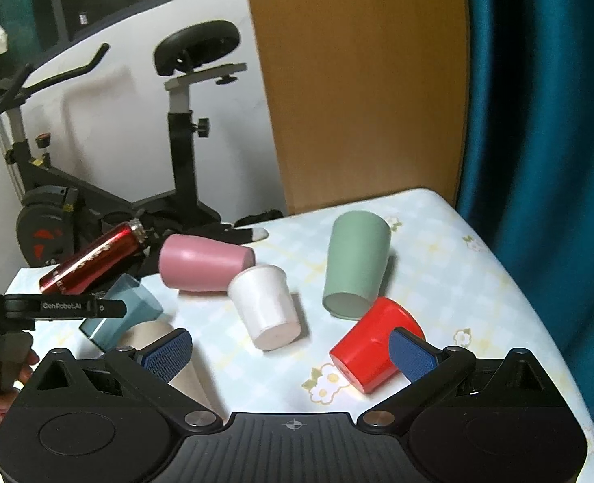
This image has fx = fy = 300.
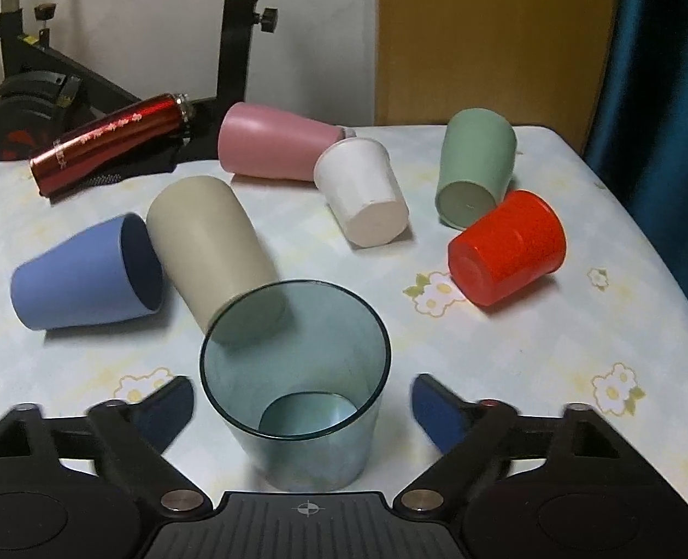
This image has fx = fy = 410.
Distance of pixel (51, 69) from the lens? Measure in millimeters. Approximately 703 millimetres.
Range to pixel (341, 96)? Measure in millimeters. Approximately 1104 millimetres.
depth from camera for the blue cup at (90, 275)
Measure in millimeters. Approximately 223 millimetres.
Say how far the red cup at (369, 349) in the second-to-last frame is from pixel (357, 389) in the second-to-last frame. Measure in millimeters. Approximately 53 millimetres.
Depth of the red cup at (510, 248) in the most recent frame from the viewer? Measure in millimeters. Approximately 250 millimetres.
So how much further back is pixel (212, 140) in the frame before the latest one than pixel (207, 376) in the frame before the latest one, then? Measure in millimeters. Approximately 760 millimetres.
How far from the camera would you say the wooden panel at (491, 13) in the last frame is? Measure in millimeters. Approximately 405 millimetres.
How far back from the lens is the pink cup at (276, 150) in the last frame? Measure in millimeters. Approximately 355 millimetres.
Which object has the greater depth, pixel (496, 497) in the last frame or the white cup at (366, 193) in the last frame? The white cup at (366, 193) in the last frame.
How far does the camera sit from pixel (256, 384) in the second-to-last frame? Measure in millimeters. Approximately 274 millimetres.
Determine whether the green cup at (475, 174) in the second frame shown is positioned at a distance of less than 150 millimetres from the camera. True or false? False.
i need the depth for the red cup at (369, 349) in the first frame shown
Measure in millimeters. Approximately 233 millimetres.
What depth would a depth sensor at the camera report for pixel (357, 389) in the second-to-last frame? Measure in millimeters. Approximately 253 millimetres.
